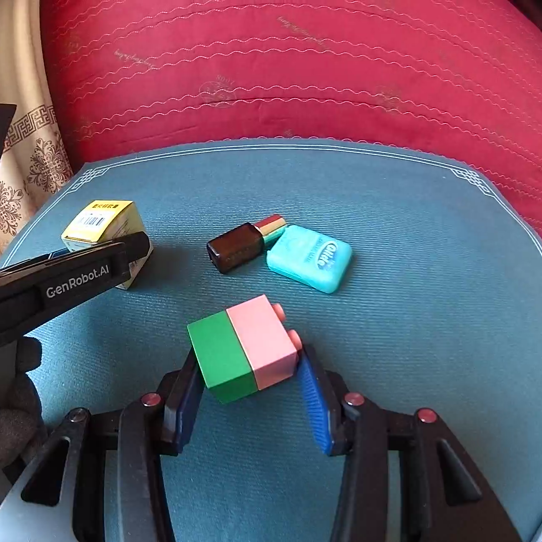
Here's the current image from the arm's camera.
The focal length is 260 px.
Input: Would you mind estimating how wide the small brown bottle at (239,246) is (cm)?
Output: Looks like 2.5 cm.
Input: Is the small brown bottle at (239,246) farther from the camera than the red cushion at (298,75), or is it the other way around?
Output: That's the red cushion.
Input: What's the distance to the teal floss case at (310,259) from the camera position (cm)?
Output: The depth is 15.6 cm.
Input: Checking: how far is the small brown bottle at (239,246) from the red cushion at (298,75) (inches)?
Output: Somewhere around 14.9 in.
